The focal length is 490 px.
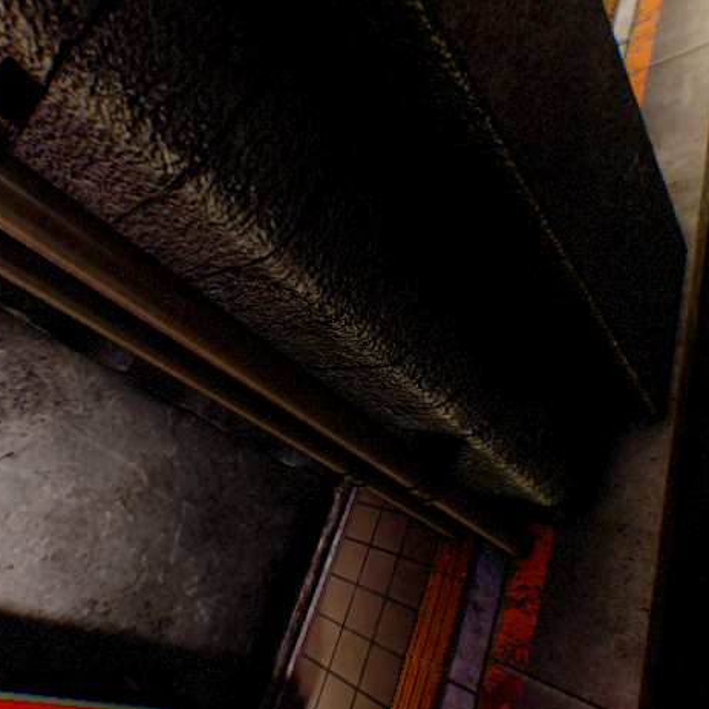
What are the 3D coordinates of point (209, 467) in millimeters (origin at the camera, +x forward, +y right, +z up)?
(3939, -1190, -928)

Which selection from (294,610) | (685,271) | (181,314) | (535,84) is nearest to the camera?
(181,314)

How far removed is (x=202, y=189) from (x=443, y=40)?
0.96m

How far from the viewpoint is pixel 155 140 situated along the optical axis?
149 centimetres

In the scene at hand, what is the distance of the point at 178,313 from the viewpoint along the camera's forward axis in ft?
5.66

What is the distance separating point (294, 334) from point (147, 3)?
135cm

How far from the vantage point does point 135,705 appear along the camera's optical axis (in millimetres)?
2819

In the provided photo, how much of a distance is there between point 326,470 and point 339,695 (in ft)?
6.09

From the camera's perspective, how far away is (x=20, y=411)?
304 centimetres

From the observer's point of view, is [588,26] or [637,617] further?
[637,617]

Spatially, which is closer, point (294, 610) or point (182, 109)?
point (182, 109)

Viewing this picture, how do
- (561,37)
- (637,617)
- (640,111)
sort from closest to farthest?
(561,37) → (637,617) → (640,111)

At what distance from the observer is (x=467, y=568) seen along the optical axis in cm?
371

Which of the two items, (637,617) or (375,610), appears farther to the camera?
(375,610)

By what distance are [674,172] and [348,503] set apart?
4.27m

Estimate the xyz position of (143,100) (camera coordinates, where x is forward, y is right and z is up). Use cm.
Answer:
(142, -61, 73)

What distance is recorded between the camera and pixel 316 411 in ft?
7.12

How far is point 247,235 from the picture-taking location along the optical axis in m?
1.74

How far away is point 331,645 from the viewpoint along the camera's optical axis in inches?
161

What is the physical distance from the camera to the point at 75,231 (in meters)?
1.49

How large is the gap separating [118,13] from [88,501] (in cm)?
301

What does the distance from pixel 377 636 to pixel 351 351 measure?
2781 mm

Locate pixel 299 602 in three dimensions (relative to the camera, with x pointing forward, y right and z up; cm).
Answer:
(436, -51, -225)
